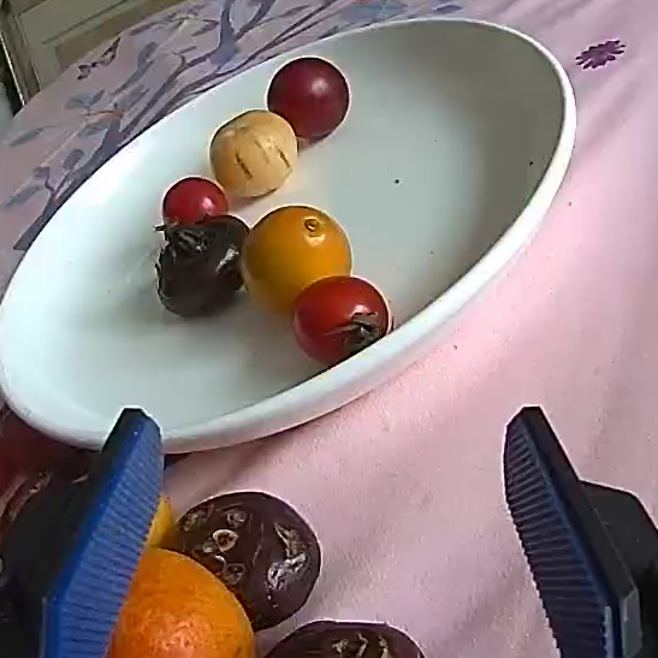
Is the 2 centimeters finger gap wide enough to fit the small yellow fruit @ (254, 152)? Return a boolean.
false

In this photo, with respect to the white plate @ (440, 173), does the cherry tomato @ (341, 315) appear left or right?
left

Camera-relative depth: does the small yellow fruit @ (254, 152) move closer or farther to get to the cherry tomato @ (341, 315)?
closer

